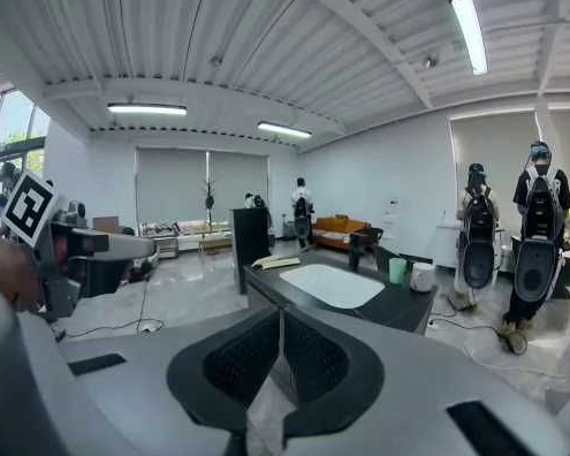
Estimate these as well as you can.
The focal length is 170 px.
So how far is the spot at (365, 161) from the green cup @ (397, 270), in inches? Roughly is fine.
About 139 in.
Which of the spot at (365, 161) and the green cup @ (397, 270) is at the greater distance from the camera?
The spot at (365, 161).
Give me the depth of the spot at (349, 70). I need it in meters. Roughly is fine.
About 1.75 m.
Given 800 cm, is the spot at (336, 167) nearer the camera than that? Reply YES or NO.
YES.
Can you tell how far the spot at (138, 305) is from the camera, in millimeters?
About 1572 mm.
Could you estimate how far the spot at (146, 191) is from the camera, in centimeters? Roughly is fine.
About 341 cm.
